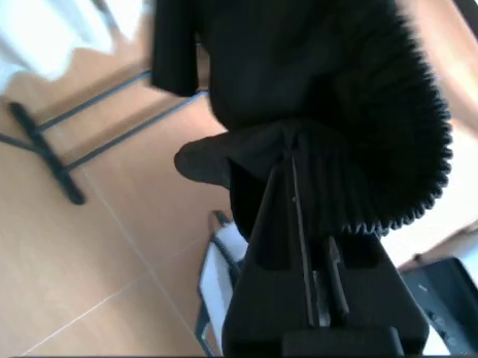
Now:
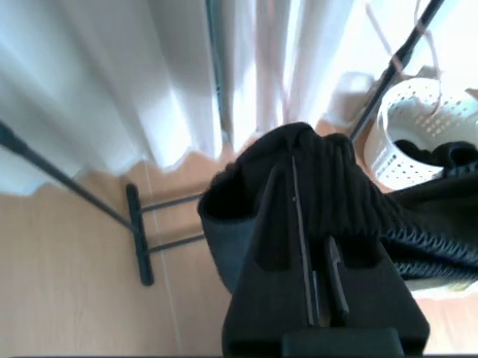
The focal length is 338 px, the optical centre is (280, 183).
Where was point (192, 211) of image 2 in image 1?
[99, 116]
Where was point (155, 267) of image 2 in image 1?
[80, 184]
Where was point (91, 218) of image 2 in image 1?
out of view
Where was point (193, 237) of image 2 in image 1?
[109, 142]
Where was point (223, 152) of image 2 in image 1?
[113, 42]
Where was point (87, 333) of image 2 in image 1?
[33, 267]
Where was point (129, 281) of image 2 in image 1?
[56, 203]
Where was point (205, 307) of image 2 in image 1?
[149, 207]
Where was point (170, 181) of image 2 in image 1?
[61, 88]
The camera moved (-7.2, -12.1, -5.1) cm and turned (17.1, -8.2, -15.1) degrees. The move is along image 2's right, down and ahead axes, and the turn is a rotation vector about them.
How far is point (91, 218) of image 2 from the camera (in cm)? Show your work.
Same point in image 1: out of view, so can't triangulate
Estimated depth ≈ 129.7 cm
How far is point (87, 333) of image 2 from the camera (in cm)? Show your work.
Same point in image 1: (33, 267)
Lens distortion: small
Corrected for the turn = (33, 267) rotated by (-17.1, 8.2, 15.1) degrees = (56, 306)
Shift in x = 56 - 87 = -31 px
Pixels from centre = 56 - 280 = -224 px
Depth = (focal length · move right - pixels from centre · move ahead) / shift = (338 · (-7.2) - (-224) · (-5.1)) / (-31) = (-2433.6 - 1142.4) / (-31) = -3576 / (-31) = 115.4 cm
